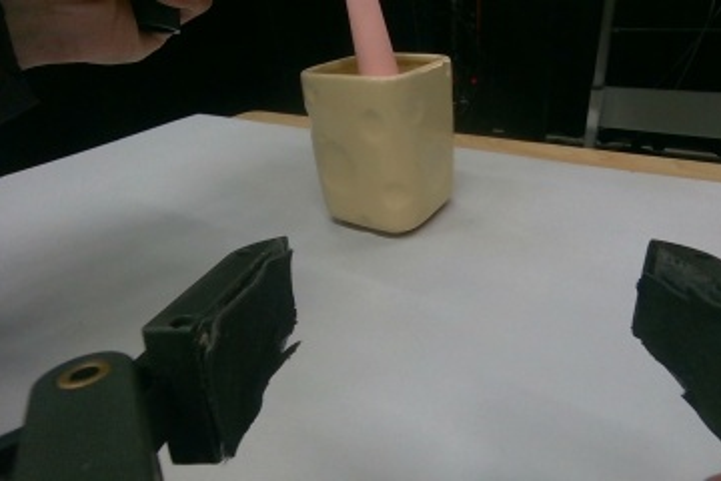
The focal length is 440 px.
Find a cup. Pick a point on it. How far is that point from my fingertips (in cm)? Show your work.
Where the fingertips would meet: at (454, 265), depth: about 11.2 cm
Cup: at (381, 115), depth: about 26.1 cm
Ahead = object depth - fingertip depth = 26.1 - 11.2 = 14.9 cm
Right of the fingertips: about -3.2 cm
Down from the fingertips: about -8.1 cm
Total distance = sqrt(ahead^2 + right^2 + down^2) = sqrt(14.9^2 + (-3.2)^2 + (-8.1)^2) = 17.3 cm
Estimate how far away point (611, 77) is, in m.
1.632
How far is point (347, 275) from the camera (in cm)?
27.6
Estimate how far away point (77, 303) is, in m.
0.268
